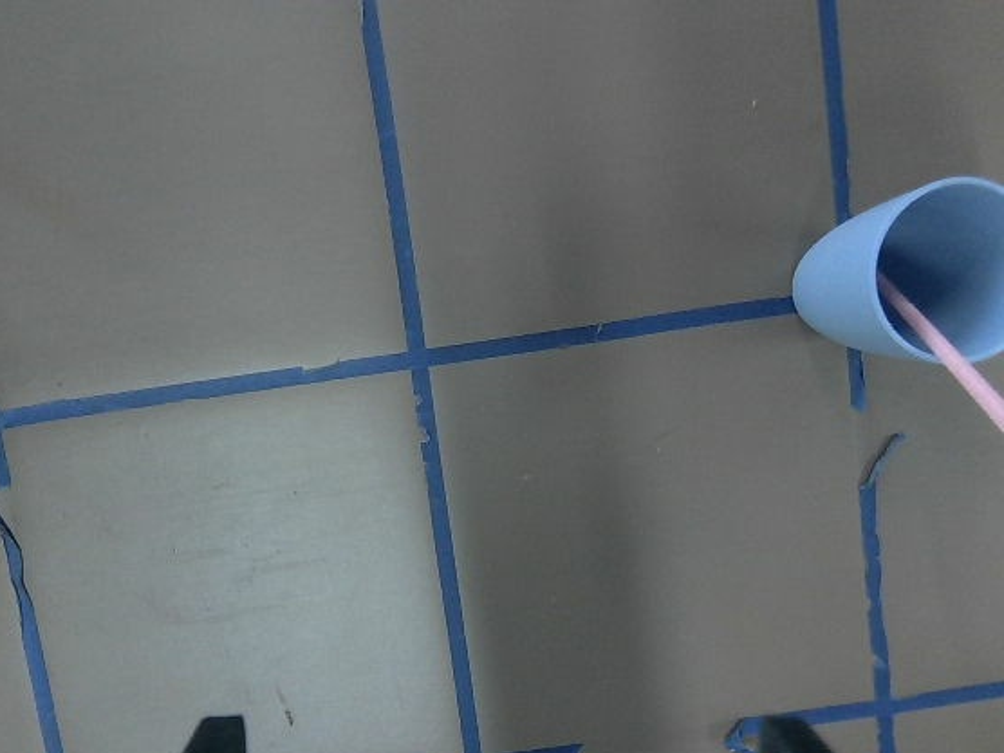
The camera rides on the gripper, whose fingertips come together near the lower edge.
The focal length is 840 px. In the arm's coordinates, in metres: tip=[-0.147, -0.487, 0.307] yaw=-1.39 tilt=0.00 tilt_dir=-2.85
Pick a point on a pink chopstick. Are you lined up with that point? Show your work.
Pink chopstick: at (977, 387)
Where the gripper would land: (453, 479)
Error right in the picture: about 0.215 m
Error up in the picture: about 0.055 m
Picture right, in the arm's axes = (cos(yaw), sin(yaw)) = (cos(-1.39), sin(-1.39)) = (0.180, -0.984)
Picture up, in the arm's axes = (-sin(yaw), cos(yaw)) = (0.984, 0.180)
Move = error right * picture right + error up * picture up = 0.215 * (0.180, -0.984) + 0.055 * (0.984, 0.180) = (0.093, -0.202) m
New position = tip + move = (-0.147, -0.487) + (0.093, -0.202) = (-0.054, -0.689) m
Length of the move = sqrt(0.093^2 + (-0.202)^2) = 0.222 m
Lined up (within 0.02 m)? 0.222 >= 0.02, so no
